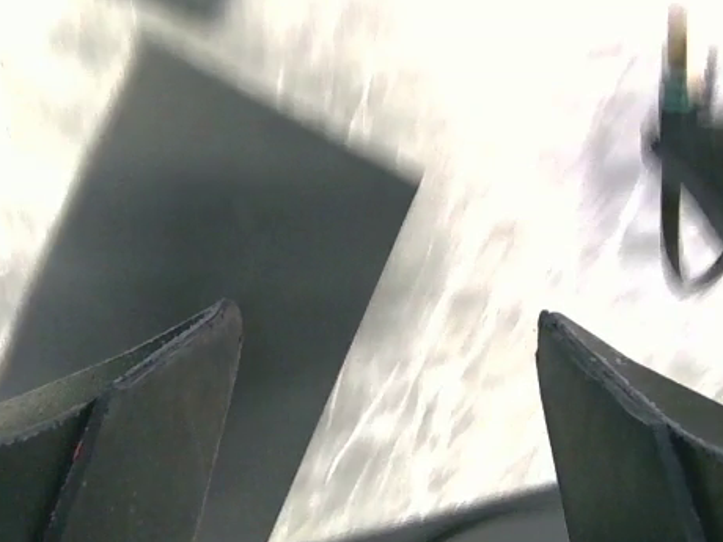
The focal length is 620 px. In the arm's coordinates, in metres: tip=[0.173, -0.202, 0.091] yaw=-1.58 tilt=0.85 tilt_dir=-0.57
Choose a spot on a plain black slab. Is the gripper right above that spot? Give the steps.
Plain black slab: pixel (209, 198)
Going straight down, the gripper lands at: (275, 258)
Error right in the image ≈ -0.021 m
Error up in the image ≈ 0.023 m
Image right, in the arm's axes = (cos(yaw), sin(yaw)) = (cos(-1.58), sin(-1.58)) = (-0.009, -1.000)
Image up, in the arm's axes = (-sin(yaw), cos(yaw)) = (1.000, -0.009)
Move = error right × image right + error up × image up = -0.021 × (-0.009, -1.000) + 0.023 × (1.000, -0.009) = (0.023, 0.021) m
Goal = tip + move = (0.173, -0.202) + (0.023, 0.021) = (0.196, -0.181) m
Length of the move = √(0.023² + 0.021²) = 0.031 m
Lined up (within 0.02 m)? 0.031 ≥ 0.02, so no
